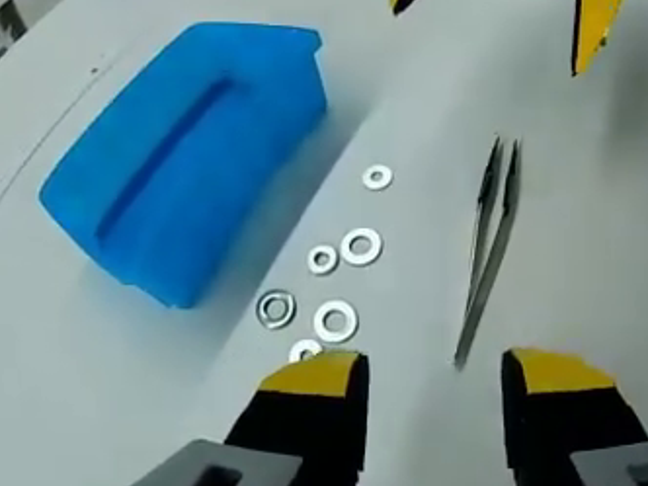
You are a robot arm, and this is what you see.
depth of the spot at pixel 615,96
In mm, please. Just the number. 195
How far does the spot at pixel 434,436 lie from the point of view of this shot (mm)? Just the number. 146
Estimate the camera's range to the spot at pixel 600,246. In mm, please. Just the number. 159
